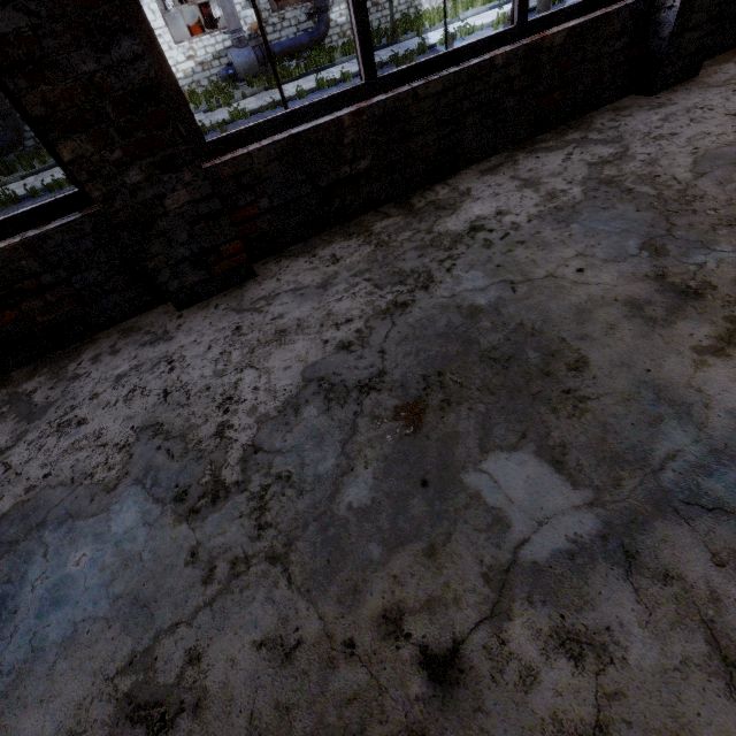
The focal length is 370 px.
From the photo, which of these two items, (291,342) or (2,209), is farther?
(2,209)

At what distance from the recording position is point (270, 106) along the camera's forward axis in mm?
11695

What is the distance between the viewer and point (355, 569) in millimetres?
1250

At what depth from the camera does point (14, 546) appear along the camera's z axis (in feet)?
5.20

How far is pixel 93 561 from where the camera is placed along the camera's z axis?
1.46 m

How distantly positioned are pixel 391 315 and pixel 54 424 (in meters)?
1.98

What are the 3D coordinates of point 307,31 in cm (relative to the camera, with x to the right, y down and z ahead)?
(-270, -1502, 1644)

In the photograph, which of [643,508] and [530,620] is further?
[643,508]

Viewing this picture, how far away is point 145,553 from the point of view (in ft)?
4.73

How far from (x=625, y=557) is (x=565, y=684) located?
399mm

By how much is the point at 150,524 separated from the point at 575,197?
3102 millimetres

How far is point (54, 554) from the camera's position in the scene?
1.52 metres

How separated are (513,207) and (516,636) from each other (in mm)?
2506

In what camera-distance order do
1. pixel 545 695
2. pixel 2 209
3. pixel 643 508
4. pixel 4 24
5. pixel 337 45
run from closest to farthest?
pixel 545 695, pixel 643 508, pixel 4 24, pixel 2 209, pixel 337 45

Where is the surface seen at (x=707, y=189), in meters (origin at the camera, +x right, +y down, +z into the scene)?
(2.09, -1.10, 2.26)

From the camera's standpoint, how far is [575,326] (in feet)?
5.77

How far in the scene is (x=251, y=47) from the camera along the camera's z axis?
15758 mm

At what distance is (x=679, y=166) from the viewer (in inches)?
98.4

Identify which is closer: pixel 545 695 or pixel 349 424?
pixel 545 695

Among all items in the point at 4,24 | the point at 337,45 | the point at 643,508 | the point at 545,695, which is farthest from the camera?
the point at 337,45

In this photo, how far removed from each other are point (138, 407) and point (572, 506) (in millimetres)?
2100

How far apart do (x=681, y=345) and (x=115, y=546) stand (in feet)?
8.19

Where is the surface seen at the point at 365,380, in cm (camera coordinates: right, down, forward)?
(-1, 6, 181)
